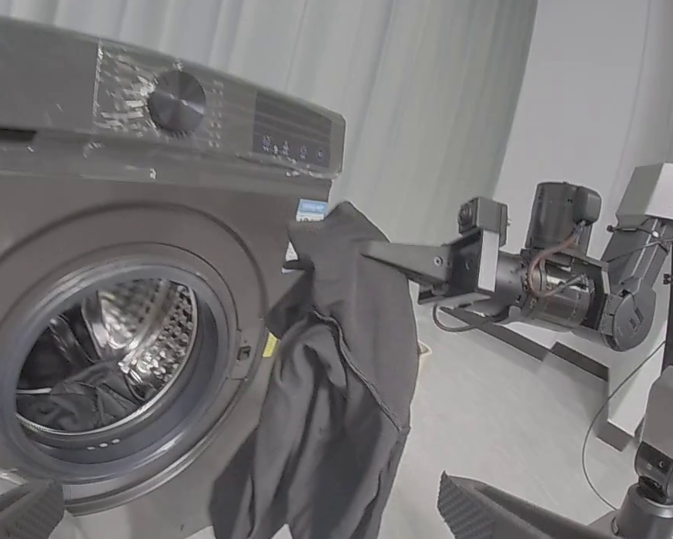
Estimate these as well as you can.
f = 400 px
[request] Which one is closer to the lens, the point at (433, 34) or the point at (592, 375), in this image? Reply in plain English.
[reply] Of the point at (433, 34) and the point at (592, 375), the lower depth value goes to the point at (433, 34).
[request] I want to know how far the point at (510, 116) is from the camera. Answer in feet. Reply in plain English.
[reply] The point at (510, 116) has a depth from the camera of 7.8 feet.
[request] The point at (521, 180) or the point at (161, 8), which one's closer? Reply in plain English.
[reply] In the comparison between the point at (161, 8) and the point at (521, 180), the closer to the camera is the point at (161, 8).
